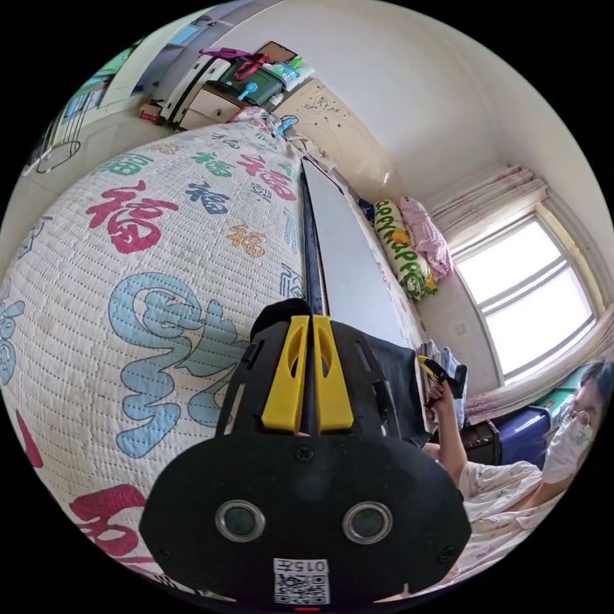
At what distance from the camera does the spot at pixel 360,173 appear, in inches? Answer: Its depth is about 58.5 inches.
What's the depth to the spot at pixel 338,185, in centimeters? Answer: Close to 122.3 centimeters.
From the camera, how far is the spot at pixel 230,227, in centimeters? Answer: Depth: 23.7 centimeters.
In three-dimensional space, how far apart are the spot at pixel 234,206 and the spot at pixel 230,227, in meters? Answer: roughly 0.060 meters
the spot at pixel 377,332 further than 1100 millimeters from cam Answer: nope
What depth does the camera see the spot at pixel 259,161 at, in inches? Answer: Roughly 17.1 inches from the viewpoint.
